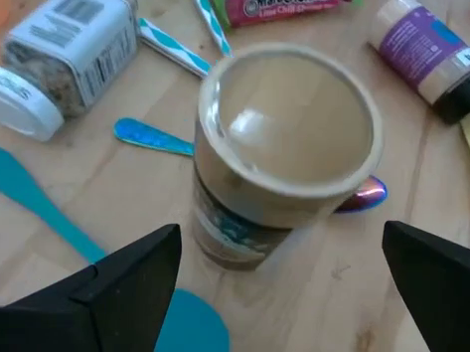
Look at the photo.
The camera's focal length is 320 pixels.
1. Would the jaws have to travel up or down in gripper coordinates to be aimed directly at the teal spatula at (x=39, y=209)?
Down.
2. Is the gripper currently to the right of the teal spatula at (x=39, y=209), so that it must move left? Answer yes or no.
Yes.
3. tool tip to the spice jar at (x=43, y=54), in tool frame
Left by 120 mm, up by 58 mm, forward by 84 mm.
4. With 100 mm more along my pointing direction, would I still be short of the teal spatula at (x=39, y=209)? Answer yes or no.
No.
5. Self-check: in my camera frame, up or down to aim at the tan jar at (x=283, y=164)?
Up.
